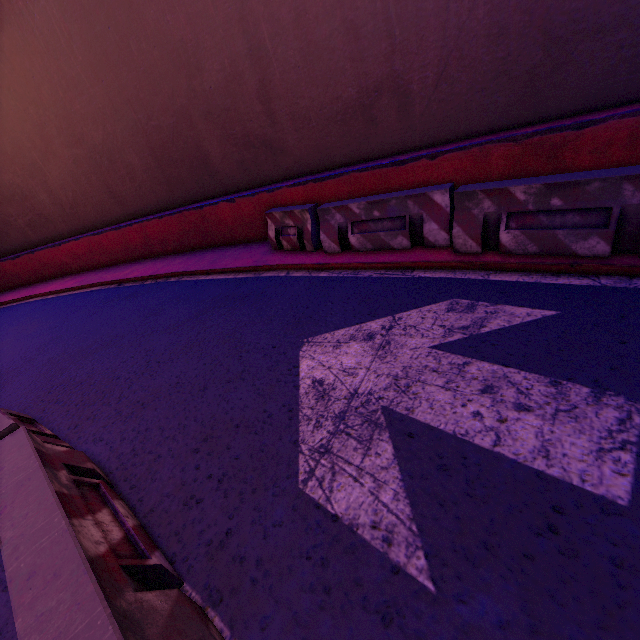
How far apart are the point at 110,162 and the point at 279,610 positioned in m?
12.5

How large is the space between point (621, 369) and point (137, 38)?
36.7 ft

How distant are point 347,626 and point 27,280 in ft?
58.4

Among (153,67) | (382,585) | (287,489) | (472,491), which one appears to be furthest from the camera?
(153,67)

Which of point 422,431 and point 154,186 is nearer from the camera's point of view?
point 422,431

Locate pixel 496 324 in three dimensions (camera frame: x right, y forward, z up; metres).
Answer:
(1.94, 3.52, -0.05)

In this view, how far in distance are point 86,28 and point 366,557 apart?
40.5 ft

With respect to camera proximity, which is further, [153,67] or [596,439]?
[153,67]

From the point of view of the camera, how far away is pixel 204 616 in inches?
75.4

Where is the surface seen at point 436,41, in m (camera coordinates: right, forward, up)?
(1.87, 5.14, 4.47)

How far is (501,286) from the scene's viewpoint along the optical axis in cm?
410

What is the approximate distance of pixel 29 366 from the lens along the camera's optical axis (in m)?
6.37

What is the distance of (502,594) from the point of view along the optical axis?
5.64 feet

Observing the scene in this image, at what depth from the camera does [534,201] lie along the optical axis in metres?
4.02

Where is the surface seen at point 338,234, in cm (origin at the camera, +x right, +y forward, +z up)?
(36, 619, 165)

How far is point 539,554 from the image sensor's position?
1.81 metres

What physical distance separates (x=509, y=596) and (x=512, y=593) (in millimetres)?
23

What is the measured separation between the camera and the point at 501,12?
457cm

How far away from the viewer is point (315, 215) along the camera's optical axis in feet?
21.9

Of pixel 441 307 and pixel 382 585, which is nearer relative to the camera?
pixel 382 585

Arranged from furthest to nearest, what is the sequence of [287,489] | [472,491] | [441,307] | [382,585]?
1. [441,307]
2. [287,489]
3. [472,491]
4. [382,585]

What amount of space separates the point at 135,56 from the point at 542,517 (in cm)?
1153

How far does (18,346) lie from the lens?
7.63m
